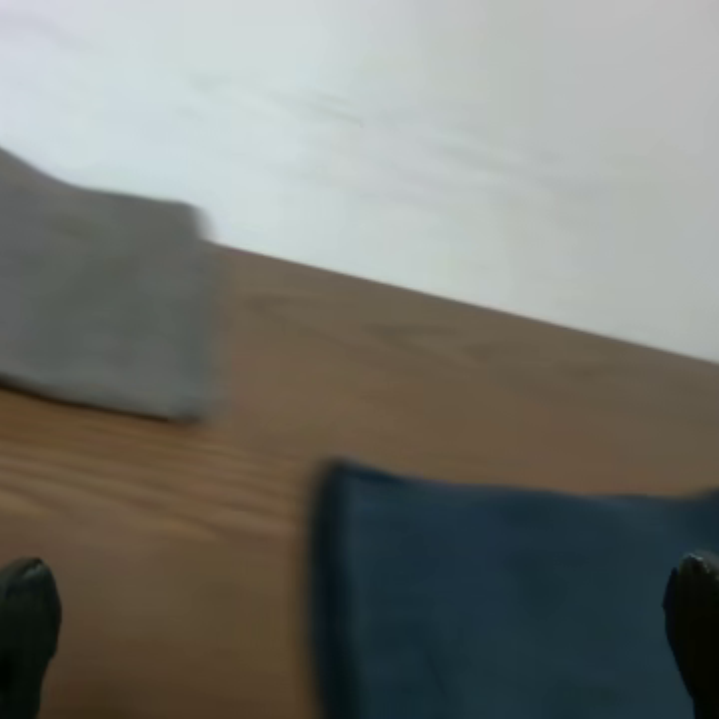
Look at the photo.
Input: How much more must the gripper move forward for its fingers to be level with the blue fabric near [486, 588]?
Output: 7.0 in from the fingertips.
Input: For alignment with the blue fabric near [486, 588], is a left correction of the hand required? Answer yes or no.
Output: no
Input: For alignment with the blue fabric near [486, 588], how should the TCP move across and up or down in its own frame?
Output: It's 2.5 in right and 7.1 in down in the gripper's frame.
